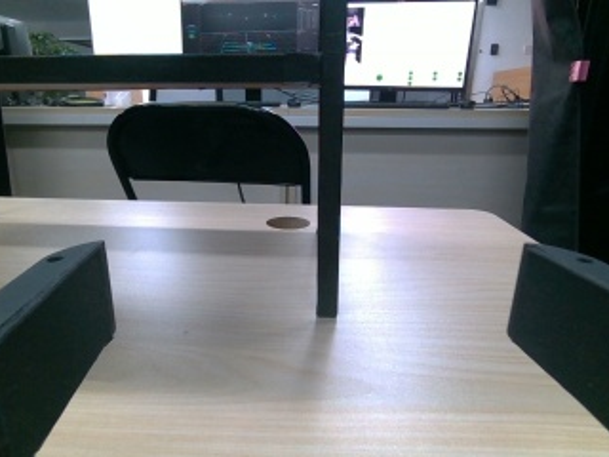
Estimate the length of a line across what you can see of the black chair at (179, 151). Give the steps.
Actual span ≈ 44.3 cm
Edges: (106, 149), (308, 155)
Span in pixels = sqrt((308 - 106)^2 + (155 - 149)^2) = 202 px
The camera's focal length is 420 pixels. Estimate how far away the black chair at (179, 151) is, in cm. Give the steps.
Distance = focal length * actual span / span in pixels = 420 * 44.3 / 202 = 92.1 cm
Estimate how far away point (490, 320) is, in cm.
27.0
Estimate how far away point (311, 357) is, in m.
0.231
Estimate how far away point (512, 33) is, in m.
3.112
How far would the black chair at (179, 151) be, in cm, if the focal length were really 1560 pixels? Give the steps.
Distance = focal length * actual span / span in pixels = 1560 * 44.3 / 202 = 342.1 cm
